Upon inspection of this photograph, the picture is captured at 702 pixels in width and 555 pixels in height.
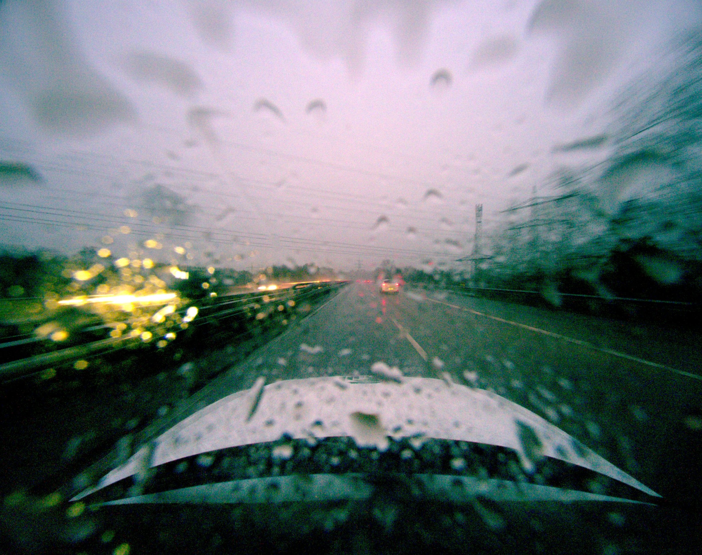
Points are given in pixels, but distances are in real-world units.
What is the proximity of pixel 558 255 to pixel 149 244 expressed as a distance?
27.5 m

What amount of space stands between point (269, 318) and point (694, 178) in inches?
702

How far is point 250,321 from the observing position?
27.5ft

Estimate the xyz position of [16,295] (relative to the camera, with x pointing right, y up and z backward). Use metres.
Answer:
(-20.42, -1.18, -15.79)

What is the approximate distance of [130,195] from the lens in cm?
460

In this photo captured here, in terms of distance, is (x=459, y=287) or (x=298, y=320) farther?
(x=459, y=287)

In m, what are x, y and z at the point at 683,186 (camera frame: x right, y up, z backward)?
(14.20, 3.82, -11.36)

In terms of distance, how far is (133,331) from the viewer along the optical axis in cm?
386

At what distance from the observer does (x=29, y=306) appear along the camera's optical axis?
16.1 meters

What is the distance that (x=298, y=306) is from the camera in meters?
13.7

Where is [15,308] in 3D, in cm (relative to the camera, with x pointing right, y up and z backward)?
(-1996, -188, -1539)

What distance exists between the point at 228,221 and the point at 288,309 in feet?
23.5

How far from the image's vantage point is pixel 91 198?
4425 mm

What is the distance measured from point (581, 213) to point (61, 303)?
1585 inches

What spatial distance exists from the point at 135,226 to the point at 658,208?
22.6 meters

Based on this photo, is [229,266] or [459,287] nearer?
[229,266]

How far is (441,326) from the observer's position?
8.23 metres

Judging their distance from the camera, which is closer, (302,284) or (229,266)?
(229,266)

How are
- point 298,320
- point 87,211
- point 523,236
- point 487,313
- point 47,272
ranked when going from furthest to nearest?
point 523,236 > point 47,272 > point 487,313 > point 298,320 > point 87,211

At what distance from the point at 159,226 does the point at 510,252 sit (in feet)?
94.8

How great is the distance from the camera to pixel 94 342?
133 inches

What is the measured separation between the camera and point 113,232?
4.52 m

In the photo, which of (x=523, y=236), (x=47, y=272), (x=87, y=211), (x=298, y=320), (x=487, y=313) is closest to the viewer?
(x=87, y=211)
